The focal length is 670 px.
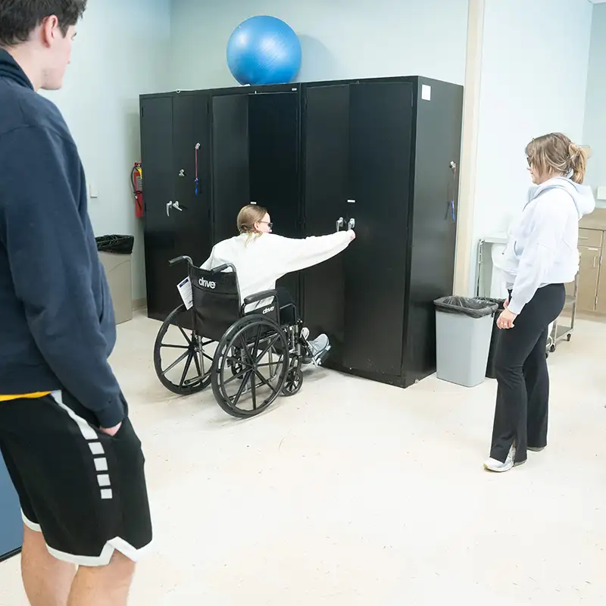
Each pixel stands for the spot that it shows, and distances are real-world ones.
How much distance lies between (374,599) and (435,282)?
2312mm

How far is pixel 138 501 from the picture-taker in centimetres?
133

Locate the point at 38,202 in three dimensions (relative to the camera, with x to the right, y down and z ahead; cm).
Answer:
(-45, -17, 112)

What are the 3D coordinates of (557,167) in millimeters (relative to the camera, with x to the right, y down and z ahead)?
(1002, -533, 2623)

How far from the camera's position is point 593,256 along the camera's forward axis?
217 inches

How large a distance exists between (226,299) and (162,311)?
6.93 feet

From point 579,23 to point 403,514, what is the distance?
4.56 meters

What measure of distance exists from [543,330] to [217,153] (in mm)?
2759

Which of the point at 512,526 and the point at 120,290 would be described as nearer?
the point at 512,526

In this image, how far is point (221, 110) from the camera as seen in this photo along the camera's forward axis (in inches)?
180

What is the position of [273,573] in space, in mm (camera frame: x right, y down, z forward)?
(-98, 882, 2168)

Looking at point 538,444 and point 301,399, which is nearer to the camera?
point 538,444

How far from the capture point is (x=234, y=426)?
3.31 m

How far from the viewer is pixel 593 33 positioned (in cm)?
564

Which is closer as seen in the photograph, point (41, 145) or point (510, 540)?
point (41, 145)

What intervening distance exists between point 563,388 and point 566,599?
2.02 metres

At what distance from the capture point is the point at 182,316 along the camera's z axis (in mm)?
5148

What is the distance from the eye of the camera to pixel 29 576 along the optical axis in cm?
148

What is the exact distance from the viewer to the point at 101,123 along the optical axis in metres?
5.26

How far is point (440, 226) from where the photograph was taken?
397 centimetres

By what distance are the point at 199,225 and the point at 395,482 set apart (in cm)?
276

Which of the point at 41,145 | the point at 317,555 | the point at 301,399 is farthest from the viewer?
the point at 301,399

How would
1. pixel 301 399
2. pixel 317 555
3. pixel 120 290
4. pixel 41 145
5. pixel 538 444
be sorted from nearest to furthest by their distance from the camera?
pixel 41 145, pixel 317 555, pixel 538 444, pixel 301 399, pixel 120 290
